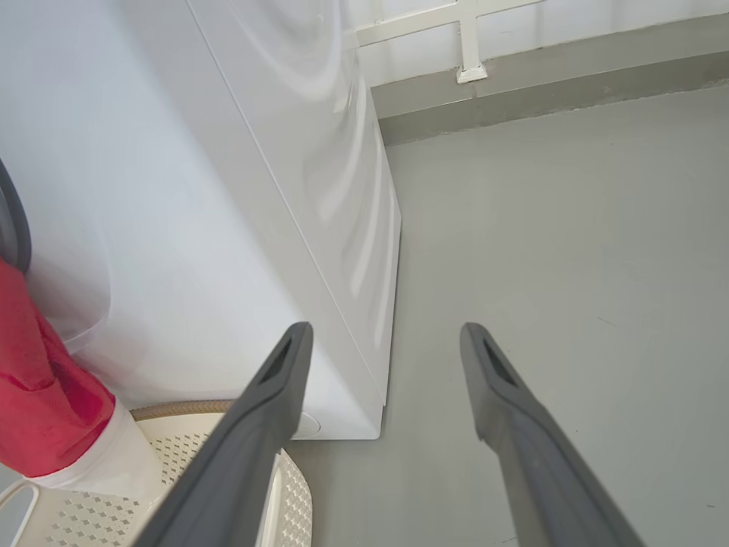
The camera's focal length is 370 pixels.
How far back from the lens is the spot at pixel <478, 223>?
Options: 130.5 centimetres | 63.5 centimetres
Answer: 63.5 centimetres
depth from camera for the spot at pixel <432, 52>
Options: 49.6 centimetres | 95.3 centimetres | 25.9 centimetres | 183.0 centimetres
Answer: 95.3 centimetres
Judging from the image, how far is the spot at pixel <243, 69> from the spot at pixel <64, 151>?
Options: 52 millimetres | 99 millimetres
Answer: 99 millimetres
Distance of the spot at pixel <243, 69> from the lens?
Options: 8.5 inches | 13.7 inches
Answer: 8.5 inches
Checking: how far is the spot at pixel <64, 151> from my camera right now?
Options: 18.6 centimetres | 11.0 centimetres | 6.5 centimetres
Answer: 18.6 centimetres
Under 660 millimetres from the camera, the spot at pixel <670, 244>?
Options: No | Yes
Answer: Yes
